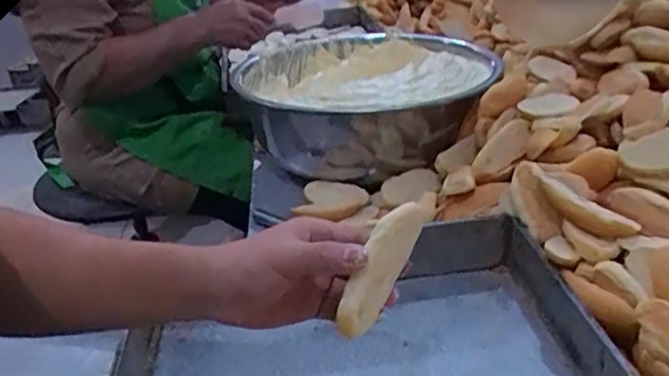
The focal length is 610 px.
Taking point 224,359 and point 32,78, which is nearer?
point 224,359

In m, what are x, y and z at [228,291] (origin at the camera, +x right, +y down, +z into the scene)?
(-0.073, 0.071, 0.420)

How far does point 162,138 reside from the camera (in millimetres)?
1105

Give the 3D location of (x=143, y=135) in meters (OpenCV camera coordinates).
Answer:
(-0.342, -0.094, 1.096)

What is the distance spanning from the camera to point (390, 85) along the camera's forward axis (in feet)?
2.490

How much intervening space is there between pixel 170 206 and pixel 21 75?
916 millimetres

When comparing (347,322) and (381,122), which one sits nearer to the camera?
(347,322)

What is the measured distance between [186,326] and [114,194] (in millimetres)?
609

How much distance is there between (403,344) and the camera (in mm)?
545

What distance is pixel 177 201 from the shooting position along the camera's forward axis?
3.606ft

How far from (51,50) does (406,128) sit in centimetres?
57.6

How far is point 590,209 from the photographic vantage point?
54.0 cm

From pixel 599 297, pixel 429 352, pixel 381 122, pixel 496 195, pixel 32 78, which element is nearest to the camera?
pixel 599 297

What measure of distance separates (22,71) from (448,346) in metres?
1.573

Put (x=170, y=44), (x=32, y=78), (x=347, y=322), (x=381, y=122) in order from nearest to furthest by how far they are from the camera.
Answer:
(x=347, y=322)
(x=381, y=122)
(x=170, y=44)
(x=32, y=78)

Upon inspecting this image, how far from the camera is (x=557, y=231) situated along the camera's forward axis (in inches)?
22.17

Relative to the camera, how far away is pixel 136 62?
42.37 inches

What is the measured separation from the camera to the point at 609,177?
0.598 m

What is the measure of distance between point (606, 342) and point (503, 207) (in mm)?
204

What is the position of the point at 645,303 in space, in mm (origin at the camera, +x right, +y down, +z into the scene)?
(219, 82, 433)

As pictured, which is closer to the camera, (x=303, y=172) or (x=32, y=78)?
(x=303, y=172)

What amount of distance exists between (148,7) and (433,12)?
2.132 ft

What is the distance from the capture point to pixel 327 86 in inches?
31.11
